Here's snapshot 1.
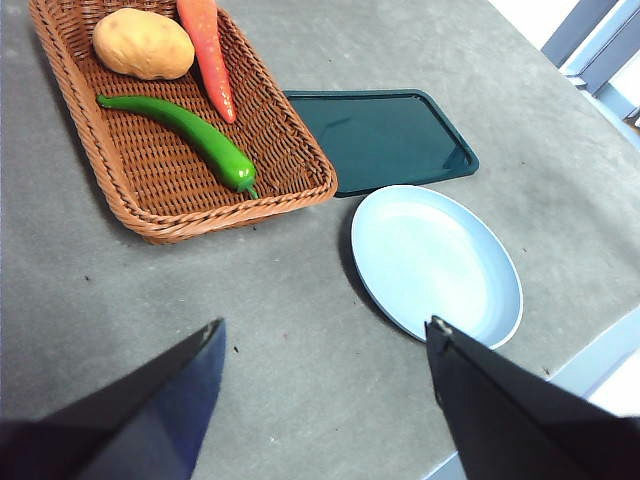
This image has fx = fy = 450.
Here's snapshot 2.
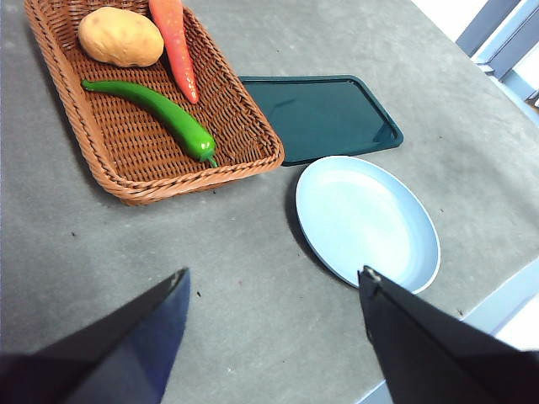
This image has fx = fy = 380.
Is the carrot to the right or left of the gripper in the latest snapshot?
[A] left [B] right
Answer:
[A]
